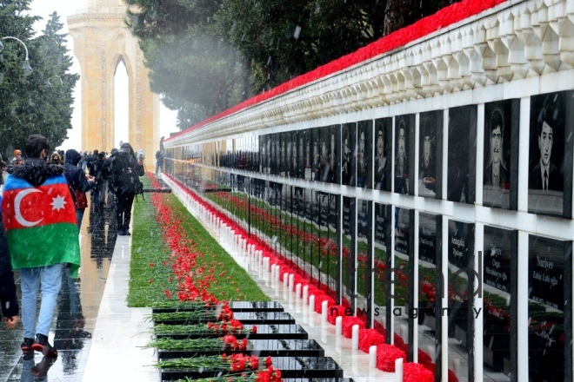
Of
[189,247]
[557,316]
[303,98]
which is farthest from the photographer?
[189,247]

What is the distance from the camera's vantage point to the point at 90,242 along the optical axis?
69.5ft

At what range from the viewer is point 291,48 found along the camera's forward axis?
24797mm

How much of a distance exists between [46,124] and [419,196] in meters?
54.0

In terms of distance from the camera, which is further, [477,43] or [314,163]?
[314,163]

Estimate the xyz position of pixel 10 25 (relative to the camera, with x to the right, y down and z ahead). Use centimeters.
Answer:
(-1159, -693, 4606)

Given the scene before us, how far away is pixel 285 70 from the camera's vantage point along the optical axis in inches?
1032

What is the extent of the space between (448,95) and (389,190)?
1915 millimetres

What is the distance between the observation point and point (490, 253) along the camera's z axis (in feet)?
22.5

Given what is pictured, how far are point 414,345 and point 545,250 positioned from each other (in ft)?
9.44

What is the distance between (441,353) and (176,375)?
1.94 meters

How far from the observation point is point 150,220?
2736 centimetres

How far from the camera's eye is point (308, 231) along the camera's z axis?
45.7 feet

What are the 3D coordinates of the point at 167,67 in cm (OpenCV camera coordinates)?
(-554, -574, 5103)

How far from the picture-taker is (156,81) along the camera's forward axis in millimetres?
60969

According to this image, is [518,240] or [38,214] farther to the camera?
[38,214]

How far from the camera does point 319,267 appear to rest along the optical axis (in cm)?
1300

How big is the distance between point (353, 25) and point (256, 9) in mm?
2588

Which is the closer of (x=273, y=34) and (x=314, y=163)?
(x=314, y=163)

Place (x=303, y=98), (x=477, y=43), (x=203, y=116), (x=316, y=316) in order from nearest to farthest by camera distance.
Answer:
(x=477, y=43), (x=316, y=316), (x=303, y=98), (x=203, y=116)

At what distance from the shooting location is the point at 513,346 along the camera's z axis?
252 inches

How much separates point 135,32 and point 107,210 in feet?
41.2

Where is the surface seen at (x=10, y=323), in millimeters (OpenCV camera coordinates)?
(-1763, 847, 7031)
